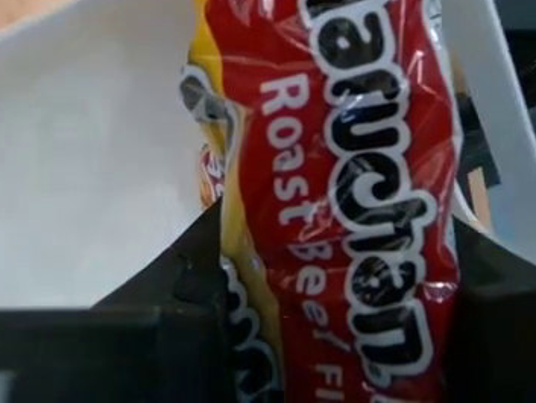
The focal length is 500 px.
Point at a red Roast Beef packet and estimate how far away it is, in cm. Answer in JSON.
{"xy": [346, 84], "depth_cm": 6.2}
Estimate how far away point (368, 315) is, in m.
0.062
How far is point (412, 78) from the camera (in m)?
0.062
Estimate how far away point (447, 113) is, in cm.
6.4
